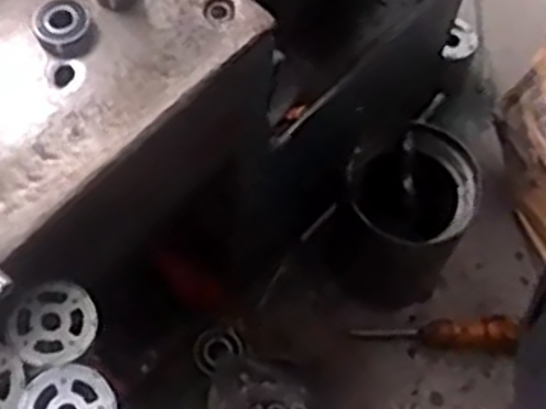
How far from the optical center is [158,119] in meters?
0.541

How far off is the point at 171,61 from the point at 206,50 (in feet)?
0.073

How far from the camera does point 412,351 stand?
0.949 meters

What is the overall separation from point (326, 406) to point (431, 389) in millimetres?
106

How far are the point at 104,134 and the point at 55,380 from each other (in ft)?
0.456

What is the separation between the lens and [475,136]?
1.054 meters

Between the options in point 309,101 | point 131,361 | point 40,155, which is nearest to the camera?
point 40,155

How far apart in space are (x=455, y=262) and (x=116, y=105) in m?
0.539

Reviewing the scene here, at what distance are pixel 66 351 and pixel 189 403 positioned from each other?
0.413 m

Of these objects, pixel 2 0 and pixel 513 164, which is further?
pixel 513 164

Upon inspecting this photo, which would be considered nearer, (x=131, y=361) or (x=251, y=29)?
(x=251, y=29)

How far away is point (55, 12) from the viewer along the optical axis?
0.549 meters

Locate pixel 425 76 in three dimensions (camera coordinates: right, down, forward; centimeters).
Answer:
(15.6, -13.2, 97.5)

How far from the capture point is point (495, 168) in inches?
40.75

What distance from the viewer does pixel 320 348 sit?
92.6 cm

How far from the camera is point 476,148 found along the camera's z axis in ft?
3.466

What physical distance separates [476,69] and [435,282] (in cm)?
25.2

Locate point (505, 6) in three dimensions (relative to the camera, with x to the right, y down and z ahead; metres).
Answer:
(0.287, -0.245, 1.170)

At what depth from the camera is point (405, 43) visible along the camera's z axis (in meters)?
0.923

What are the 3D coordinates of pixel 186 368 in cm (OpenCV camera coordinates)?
(-8.5, 16.0, 92.5)

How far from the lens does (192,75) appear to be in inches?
21.63

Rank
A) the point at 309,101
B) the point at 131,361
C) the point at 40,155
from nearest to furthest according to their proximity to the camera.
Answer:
1. the point at 40,155
2. the point at 309,101
3. the point at 131,361

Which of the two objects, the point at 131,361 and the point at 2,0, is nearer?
the point at 2,0
